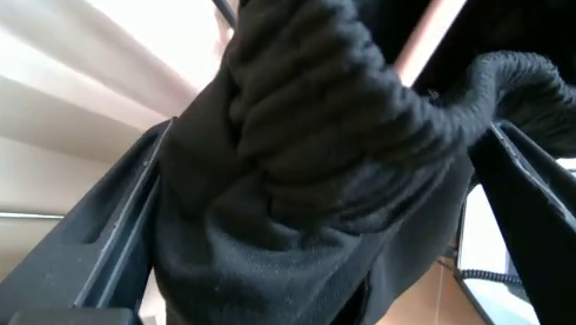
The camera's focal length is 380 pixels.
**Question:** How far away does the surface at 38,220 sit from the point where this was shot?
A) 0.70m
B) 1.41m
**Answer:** A) 0.70m

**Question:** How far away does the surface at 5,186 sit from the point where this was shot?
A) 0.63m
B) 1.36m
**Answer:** A) 0.63m

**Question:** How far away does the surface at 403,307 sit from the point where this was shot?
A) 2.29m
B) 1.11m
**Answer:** B) 1.11m

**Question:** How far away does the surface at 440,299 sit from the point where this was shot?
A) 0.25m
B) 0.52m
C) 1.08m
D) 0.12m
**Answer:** C) 1.08m

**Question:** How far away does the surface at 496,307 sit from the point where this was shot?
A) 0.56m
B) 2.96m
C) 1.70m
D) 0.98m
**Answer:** D) 0.98m

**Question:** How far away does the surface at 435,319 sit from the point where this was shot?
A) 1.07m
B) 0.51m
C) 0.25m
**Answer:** A) 1.07m

